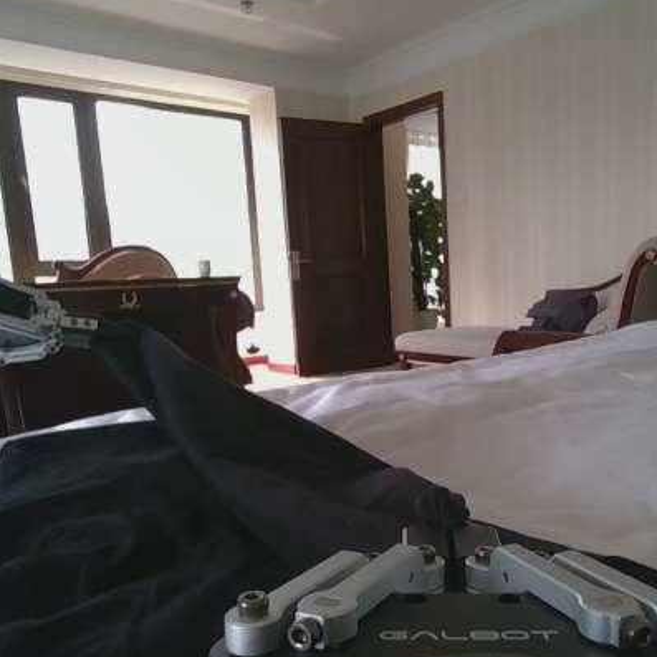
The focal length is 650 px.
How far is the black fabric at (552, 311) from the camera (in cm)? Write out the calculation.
True span ≈ 38.4 cm
Edges: (528, 311), (596, 311)
Apparent span = 596 − 528 = 68 px
Distance from the camera = focal length × true span / apparent span = 650 × 38.4 / 68 = 367.1 cm
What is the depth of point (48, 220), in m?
4.87
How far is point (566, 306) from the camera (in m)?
3.49
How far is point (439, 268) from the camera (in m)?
5.48
